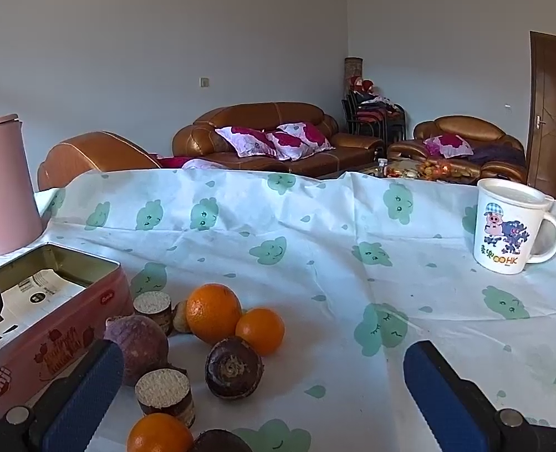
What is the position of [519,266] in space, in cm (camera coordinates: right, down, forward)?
(29.5, 4.4, 33.8)

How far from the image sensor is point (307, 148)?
3.019 metres

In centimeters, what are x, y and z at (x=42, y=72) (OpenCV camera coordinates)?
(-165.9, -113.3, 183.0)

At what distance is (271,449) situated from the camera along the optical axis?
16.6 cm

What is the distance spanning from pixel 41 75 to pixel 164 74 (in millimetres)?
1065

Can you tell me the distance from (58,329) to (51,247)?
163 millimetres

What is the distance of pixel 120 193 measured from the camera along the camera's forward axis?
20.66 inches

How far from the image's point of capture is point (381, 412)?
0.185m

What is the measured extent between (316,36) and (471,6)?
209.9cm

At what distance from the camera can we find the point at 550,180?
3.087 m

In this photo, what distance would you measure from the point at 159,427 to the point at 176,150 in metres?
2.822

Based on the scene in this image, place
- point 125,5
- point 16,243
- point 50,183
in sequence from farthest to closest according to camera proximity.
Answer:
point 125,5
point 50,183
point 16,243

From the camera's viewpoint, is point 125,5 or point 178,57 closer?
point 125,5

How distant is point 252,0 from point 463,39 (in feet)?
8.449

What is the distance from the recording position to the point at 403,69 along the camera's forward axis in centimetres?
397.0

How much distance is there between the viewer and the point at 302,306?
304mm

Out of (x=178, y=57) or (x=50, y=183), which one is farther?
(x=178, y=57)

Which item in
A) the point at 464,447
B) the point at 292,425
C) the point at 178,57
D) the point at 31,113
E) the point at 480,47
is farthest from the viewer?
the point at 480,47

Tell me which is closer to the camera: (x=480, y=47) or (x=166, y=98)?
(x=166, y=98)

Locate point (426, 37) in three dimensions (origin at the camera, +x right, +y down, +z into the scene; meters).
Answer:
(1.927, -2.447, 3.625)

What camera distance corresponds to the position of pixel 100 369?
8.4 cm

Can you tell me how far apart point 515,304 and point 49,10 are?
2.899m

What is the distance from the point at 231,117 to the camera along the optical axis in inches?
115.43
